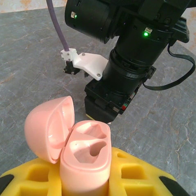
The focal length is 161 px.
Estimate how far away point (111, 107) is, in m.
0.24
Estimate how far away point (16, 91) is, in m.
0.32
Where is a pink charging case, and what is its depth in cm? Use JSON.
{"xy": [86, 152], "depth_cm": 7.3}
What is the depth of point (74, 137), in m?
0.08
